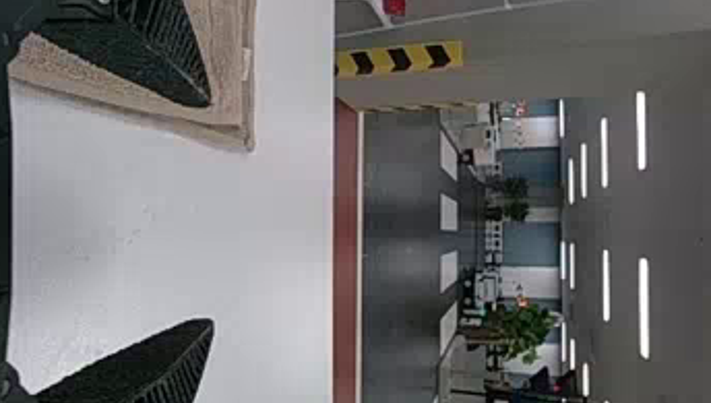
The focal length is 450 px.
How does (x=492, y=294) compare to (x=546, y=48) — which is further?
(x=492, y=294)

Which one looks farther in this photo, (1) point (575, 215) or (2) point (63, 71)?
(1) point (575, 215)

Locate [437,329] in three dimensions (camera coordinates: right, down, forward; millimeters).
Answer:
(1137, 1776, 6113)

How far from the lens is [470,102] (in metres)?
2.797

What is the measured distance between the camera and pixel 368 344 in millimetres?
3313

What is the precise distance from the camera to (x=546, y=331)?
7.890m

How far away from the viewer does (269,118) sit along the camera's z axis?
429 mm

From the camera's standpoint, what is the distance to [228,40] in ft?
1.190

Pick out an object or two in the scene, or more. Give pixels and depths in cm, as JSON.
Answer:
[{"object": "towel", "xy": [236, 58], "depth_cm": 37.2}]

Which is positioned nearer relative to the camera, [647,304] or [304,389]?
[304,389]

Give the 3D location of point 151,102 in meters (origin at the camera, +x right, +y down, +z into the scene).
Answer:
(-0.126, -0.062, 0.289)

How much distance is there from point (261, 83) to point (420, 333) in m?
5.025

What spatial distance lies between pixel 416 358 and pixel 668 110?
3.957 m

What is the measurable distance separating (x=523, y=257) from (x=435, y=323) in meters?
3.137

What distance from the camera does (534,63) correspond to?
2134 mm

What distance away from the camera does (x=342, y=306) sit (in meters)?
2.824

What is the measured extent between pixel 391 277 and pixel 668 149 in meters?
3.537

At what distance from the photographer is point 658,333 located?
198.11 inches
